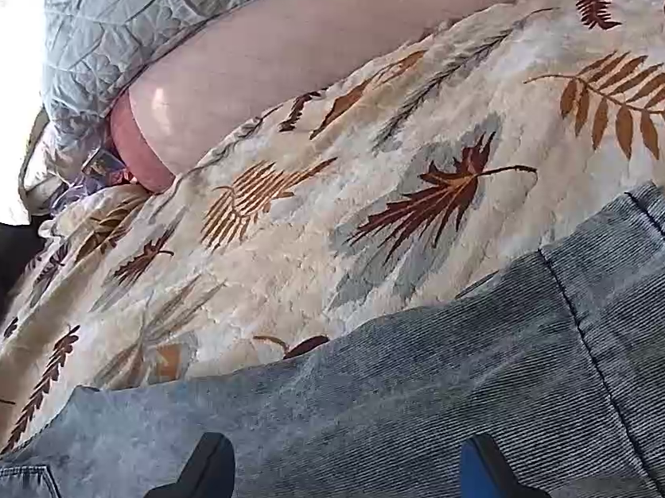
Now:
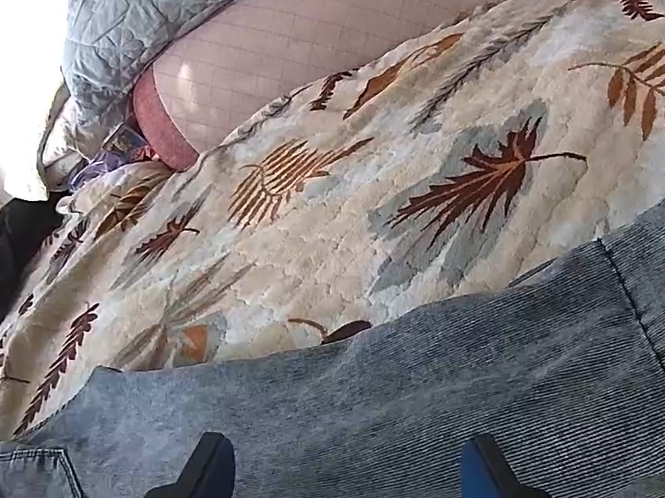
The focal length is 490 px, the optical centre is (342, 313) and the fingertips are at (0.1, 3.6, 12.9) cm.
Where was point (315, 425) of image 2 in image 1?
[275, 436]
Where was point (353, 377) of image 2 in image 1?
[310, 390]
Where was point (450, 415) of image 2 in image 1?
[394, 422]
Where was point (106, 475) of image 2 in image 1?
[86, 489]
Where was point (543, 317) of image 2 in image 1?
[487, 326]
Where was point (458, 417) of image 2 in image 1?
[401, 425]
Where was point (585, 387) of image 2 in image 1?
[522, 393]
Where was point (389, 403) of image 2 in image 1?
[342, 413]
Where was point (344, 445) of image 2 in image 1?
[299, 453]
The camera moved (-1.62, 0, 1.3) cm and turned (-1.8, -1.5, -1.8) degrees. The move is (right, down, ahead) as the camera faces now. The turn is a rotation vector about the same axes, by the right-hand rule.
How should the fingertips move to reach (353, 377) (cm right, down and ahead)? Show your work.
In image 1: (310, 390)
Lens distortion: small
Without the rotation = (310, 390) rotated by (1.8, 1.5, 1.8) degrees = (321, 373)
Parallax in x = 321 - 353 = -32 px
Pixels from centre = 321 - 342 = -21 px
Depth = (focal length * move right - pixels from centre * move ahead) / parallax = (490 * (-1.62) - (-21) * 1.3) / (-32) = (-793.8 - (-27.3)) / (-32) = -766.5 / (-32) = 24.0 cm
Right of the camera = (x - centre x) * depth / focal length = (353 - 342) * 24.0 / 490 = 0.5 cm
Down from the camera = (y - centre y) * depth / focal length = (377 - 313) * 24.0 / 490 = 3.1 cm
From the fingertips = (right, down, depth) - fingertips = (0.5, 3.1, 24.0) - (0.1, 3.6, 12.9) = (0.4, -0.5, 11.1) cm
Is that point where the fingertips would close? no
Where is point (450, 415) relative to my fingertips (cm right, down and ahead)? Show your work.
In image 1: (394, 422)
Lens distortion: small
Without the rotation = (394, 422) rotated by (1.8, 1.5, 1.8) degrees = (403, 408)
Parallax in x = 403 - 450 = -47 px
Pixels from centre = 403 - 342 = 61 px
Depth = (focal length * move right - pixels from centre * move ahead) / parallax = (490 * (-1.62) - 61 * 1.3) / (-47) = (-793.8 - 79.3) / (-47) = -873.1 / (-47) = 18.6 cm
Right of the camera ~ 4.2 cm
Down from the camera ~ 4.0 cm
From the fingertips = (right, down, depth) - fingertips = (4.2, 4.0, 18.6) - (0.1, 3.6, 12.9) = (4.1, 0.4, 5.7) cm
Is that point where the fingertips would close? no
